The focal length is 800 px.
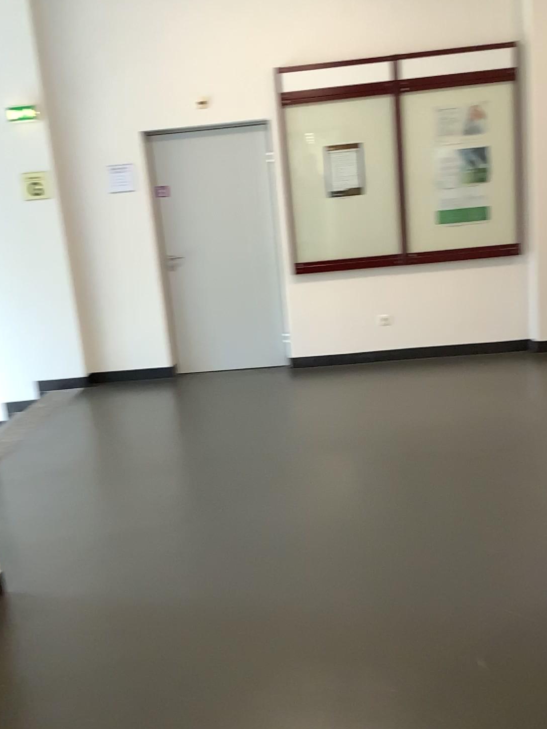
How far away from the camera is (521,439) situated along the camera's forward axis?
4.54 m

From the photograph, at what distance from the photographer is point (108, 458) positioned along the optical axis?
4804mm

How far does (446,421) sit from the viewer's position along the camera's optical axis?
16.3 ft

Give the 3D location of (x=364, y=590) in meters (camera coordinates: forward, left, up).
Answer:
(3.10, -0.35, -0.87)

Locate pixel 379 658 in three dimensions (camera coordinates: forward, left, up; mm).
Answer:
(2670, -348, -971)

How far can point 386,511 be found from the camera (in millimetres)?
3780

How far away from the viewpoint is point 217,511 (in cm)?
396

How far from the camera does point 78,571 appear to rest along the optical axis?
3.45m

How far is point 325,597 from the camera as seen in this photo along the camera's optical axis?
3.08m

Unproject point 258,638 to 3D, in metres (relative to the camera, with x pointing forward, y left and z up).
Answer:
(2.84, 0.05, -0.97)

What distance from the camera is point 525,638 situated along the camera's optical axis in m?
2.70

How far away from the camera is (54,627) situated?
302 cm
